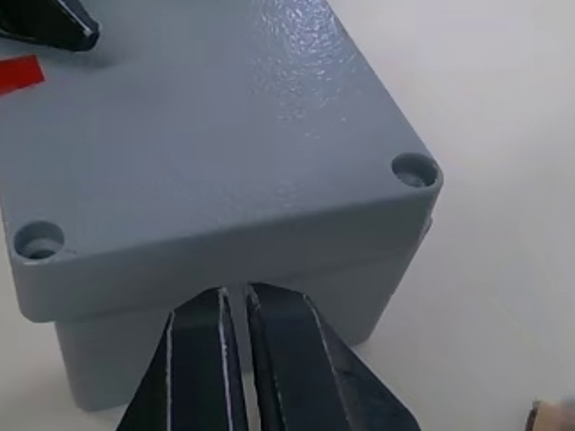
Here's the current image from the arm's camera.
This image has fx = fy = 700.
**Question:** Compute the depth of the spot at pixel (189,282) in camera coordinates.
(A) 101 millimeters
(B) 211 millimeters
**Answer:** A

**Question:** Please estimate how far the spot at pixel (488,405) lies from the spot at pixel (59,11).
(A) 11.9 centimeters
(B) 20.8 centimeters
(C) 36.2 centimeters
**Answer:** A

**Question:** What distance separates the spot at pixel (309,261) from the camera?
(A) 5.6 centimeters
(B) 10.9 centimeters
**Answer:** B

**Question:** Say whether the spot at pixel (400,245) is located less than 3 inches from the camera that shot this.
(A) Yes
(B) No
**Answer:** B

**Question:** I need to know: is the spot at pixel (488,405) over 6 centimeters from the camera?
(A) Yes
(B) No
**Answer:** A

